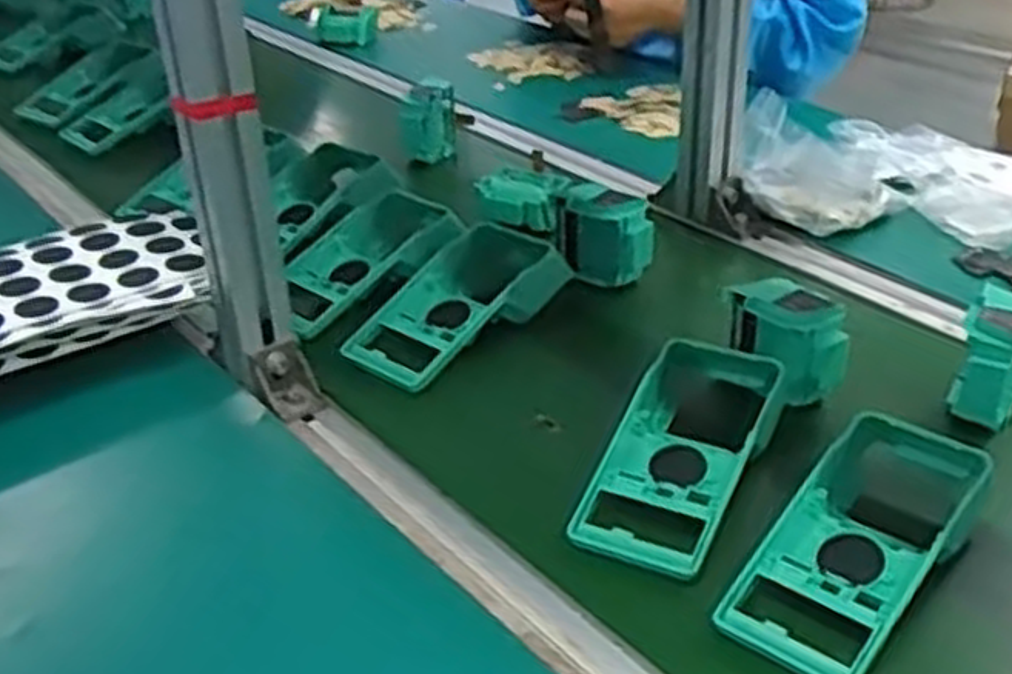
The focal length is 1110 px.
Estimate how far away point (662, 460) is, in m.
0.659
